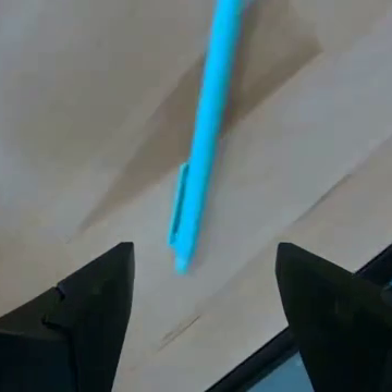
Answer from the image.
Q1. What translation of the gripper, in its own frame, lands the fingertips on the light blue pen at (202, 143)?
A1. That's 2 mm left, 28 mm up and 45 mm forward.

